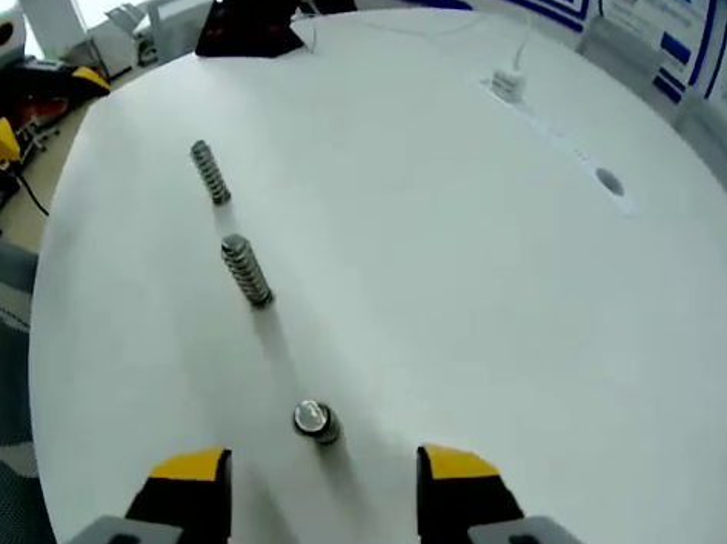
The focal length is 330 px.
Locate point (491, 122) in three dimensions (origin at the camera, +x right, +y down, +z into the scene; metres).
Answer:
(0.143, -0.165, 0.309)

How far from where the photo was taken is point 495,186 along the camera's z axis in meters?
0.251

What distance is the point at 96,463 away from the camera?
0.126 meters

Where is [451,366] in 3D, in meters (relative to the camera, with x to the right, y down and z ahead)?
(0.050, 0.052, 0.172)

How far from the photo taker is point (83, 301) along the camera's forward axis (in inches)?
7.47

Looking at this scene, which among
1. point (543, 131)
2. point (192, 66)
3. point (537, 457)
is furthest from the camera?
point (192, 66)

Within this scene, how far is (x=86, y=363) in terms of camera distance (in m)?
0.163

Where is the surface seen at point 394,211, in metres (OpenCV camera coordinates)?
(0.023, -0.044, 0.232)

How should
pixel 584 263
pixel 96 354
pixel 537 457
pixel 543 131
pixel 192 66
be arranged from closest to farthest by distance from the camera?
pixel 537 457 < pixel 96 354 < pixel 584 263 < pixel 543 131 < pixel 192 66

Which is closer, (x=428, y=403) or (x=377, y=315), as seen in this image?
(x=428, y=403)

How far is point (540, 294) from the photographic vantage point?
19.8 cm

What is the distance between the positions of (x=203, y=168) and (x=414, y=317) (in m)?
0.177

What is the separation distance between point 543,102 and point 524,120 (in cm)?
9.5

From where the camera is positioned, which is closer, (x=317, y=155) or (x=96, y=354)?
(x=96, y=354)

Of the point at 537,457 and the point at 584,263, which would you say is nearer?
the point at 537,457

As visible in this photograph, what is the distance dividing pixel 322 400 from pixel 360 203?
0.141 meters

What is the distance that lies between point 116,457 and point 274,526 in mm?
110

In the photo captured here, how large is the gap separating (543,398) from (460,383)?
56 millimetres

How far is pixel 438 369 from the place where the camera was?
0.561 ft

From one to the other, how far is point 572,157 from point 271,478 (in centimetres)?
39.6

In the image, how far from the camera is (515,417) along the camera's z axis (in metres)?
0.155

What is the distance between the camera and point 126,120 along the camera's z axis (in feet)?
1.163

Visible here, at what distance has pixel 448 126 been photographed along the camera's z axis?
0.298 metres
